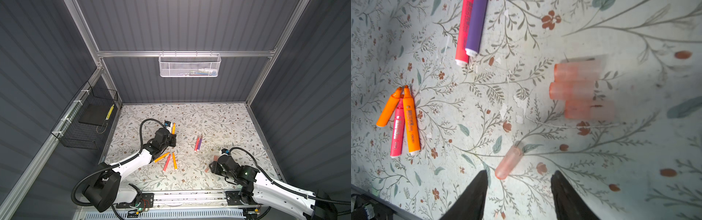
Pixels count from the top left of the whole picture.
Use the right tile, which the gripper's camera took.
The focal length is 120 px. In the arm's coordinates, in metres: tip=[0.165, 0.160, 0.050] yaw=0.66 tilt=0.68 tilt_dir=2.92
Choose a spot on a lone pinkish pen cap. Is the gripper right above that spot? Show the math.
Lone pinkish pen cap: at (508, 164)
Spot straight below the gripper: (536, 159)
Error right in the picture ≈ -0.028 m
Error up in the picture ≈ -0.006 m
Picture right, in the arm's axes = (cos(yaw), sin(yaw)) = (cos(0.66), sin(0.66)) = (0.790, 0.613)
Picture up, in the arm's axes = (-sin(yaw), cos(yaw)) = (-0.613, 0.790)
Move = error right · picture right + error up · picture up = -0.028 · (0.790, 0.613) + (-0.006) · (-0.613, 0.790) = (-0.018, -0.022) m
New position = tip + move = (0.165, 0.160) + (-0.018, -0.022) = (0.147, 0.138) m
Length of the move = √((-0.018)² + (-0.022)²) = 0.028 m
Lined up (within 0.02 m)? 0.028 ≥ 0.02, so no
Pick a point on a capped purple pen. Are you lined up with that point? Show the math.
Capped purple pen: at (476, 26)
Spot straight below the gripper: (536, 159)
Error right in the picture ≈ -0.072 m
Error up in the picture ≈ 0.147 m
Picture right, in the arm's axes = (cos(yaw), sin(yaw)) = (cos(0.66), sin(0.66)) = (0.790, 0.613)
Picture up, in the arm's axes = (-sin(yaw), cos(yaw)) = (-0.613, 0.790)
Move = error right · picture right + error up · picture up = -0.072 · (0.790, 0.613) + 0.147 · (-0.613, 0.790) = (-0.147, 0.072) m
New position = tip + move = (0.165, 0.160) + (-0.147, 0.072) = (0.018, 0.232) m
Length of the move = √((-0.147)² + 0.072²) = 0.164 m
Lined up (within 0.02 m)? 0.164 ≥ 0.02, so no
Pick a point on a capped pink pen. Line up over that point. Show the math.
Capped pink pen: at (463, 32)
Spot straight below the gripper: (536, 159)
Error right in the picture ≈ -0.093 m
Error up in the picture ≈ 0.144 m
Picture right, in the arm's axes = (cos(yaw), sin(yaw)) = (cos(0.66), sin(0.66)) = (0.790, 0.613)
Picture up, in the arm's axes = (-sin(yaw), cos(yaw)) = (-0.613, 0.790)
Move = error right · picture right + error up · picture up = -0.093 · (0.790, 0.613) + 0.144 · (-0.613, 0.790) = (-0.162, 0.057) m
New position = tip + move = (0.165, 0.160) + (-0.162, 0.057) = (0.003, 0.217) m
Length of the move = √((-0.162)² + 0.057²) = 0.172 m
Already lined up (within 0.02 m)? 0.172 ≥ 0.02, so no
